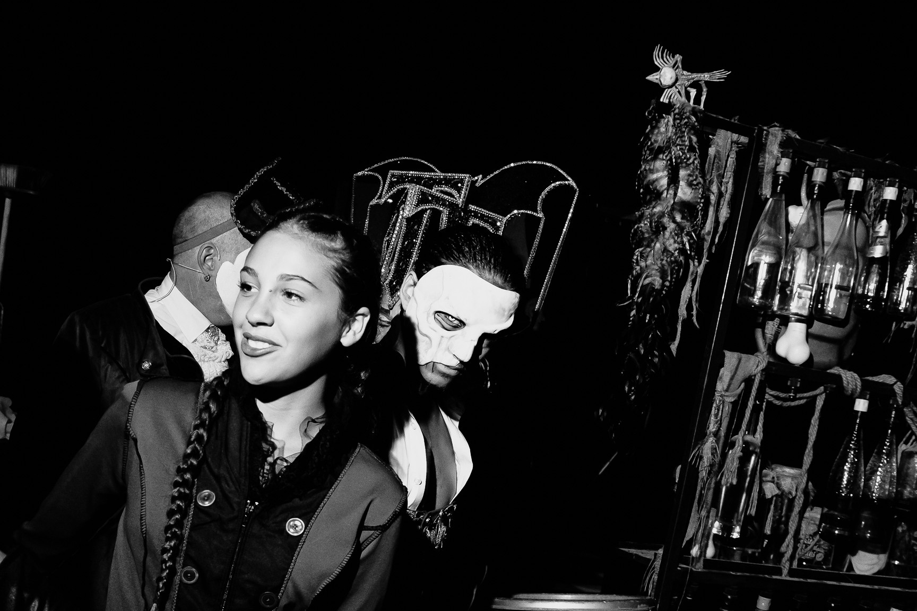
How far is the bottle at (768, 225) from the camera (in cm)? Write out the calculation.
Opposite edges: (787, 150), (753, 311)
True size ≈ 33.3 cm
Size in pixels = √((787 − 753)² + (311 − 150)²) = 165 px
Focal length ≈ 1020 px
Depth = focal length × true size ÷ size in pixels = 1020 × 33.3 ÷ 165 = 205.9 cm
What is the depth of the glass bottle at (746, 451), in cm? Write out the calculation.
Opposite edges: (756, 375), (723, 558)
True size ≈ 38.3 cm
Size in pixels = √((756 − 723)² + (558 − 375)²) = 186 px
Depth = focal length × true size ÷ size in pixels = 1020 × 38.3 ÷ 186 = 210.0 cm
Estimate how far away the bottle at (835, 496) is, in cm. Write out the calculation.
Opposite edges: (857, 397), (823, 569)
True size ≈ 37.8 cm
Size in pixels = √((857 − 823)² + (569 − 397)²) = 175 px
Depth = focal length × true size ÷ size in pixels = 1020 × 37.8 ÷ 175 = 220.3 cm
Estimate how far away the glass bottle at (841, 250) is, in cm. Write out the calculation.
Opposite edges: (862, 178), (828, 323)
True size ≈ 31.0 cm
Size in pixels = √((862 − 828)² + (323 − 178)²) = 149 px
Depth = focal length × true size ÷ size in pixels = 1020 × 31.0 ÷ 149 = 212.2 cm
